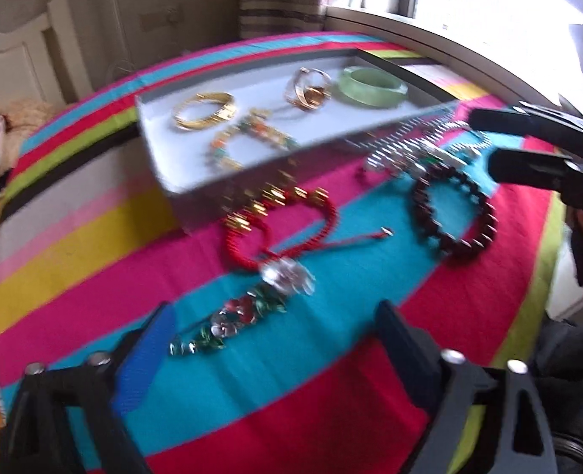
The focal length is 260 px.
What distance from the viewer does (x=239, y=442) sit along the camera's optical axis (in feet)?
0.28

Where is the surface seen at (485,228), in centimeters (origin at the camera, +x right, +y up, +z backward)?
(13.7, 0.5, -14.8)

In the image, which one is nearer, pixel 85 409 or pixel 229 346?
pixel 85 409

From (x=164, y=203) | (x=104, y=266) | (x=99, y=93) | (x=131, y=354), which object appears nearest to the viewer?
(x=131, y=354)

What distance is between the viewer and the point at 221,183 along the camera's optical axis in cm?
12.9

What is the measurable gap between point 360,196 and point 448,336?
0.10 m

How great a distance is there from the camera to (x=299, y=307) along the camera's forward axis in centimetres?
12.4

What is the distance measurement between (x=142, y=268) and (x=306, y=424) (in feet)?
0.39

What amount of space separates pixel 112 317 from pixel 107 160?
0.16 metres

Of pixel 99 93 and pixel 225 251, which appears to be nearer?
pixel 225 251

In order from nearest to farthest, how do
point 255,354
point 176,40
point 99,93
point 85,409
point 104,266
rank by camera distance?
point 85,409, point 255,354, point 104,266, point 99,93, point 176,40

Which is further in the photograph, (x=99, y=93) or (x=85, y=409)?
(x=99, y=93)

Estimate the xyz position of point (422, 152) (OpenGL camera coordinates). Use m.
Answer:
(0.092, 0.058, -0.159)

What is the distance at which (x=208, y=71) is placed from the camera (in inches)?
8.85

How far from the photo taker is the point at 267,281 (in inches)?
4.70

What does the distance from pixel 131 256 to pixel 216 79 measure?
0.21m

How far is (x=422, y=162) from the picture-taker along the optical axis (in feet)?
0.58

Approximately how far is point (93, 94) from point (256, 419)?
0.51 metres

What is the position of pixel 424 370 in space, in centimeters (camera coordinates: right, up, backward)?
(4.2, -4.2, -6.7)

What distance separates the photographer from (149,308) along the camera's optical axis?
119 millimetres

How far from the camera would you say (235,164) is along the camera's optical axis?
17.1 centimetres

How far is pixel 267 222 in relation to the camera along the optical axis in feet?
0.50

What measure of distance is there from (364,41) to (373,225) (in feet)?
1.78
